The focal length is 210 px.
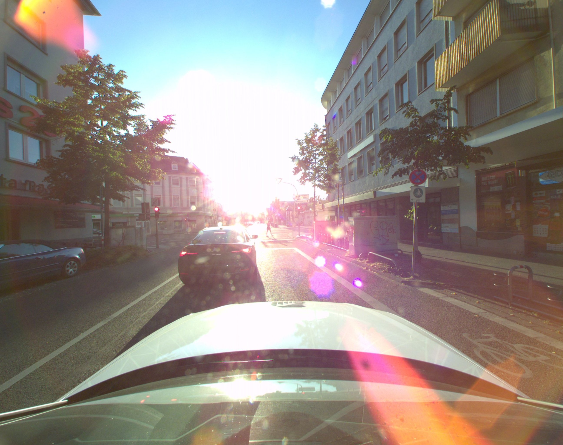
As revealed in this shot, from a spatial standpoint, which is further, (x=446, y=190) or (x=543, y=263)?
(x=446, y=190)

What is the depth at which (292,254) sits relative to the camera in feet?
33.2

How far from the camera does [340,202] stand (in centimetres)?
1829

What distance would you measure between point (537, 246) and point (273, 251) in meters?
9.80

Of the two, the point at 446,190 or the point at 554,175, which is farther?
the point at 446,190

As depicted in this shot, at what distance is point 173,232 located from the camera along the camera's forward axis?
3869cm

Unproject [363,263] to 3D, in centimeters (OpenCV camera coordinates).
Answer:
(270, 144, 727)

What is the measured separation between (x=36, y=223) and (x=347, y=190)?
70.0 ft

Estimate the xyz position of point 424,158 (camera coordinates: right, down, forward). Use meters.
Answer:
(3.88, -1.72, 5.88)

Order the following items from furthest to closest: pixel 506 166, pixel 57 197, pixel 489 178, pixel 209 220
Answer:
pixel 209 220 → pixel 57 197 → pixel 489 178 → pixel 506 166

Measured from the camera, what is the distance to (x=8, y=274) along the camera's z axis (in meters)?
5.26

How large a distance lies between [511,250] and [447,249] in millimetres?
1947

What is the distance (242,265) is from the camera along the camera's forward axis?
15.6 feet

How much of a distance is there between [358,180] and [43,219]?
20555 millimetres

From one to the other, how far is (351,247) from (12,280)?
10455 millimetres

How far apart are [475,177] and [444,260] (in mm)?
4249

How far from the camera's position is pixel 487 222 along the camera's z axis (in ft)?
27.3

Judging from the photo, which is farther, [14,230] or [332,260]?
[14,230]

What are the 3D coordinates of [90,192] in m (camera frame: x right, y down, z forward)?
(-9.49, -1.36, 10.28)

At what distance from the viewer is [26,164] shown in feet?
33.0

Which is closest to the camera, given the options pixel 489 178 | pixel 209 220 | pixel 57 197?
pixel 489 178

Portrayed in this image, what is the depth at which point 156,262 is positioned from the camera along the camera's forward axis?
934 centimetres

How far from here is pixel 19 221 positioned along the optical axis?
966 centimetres
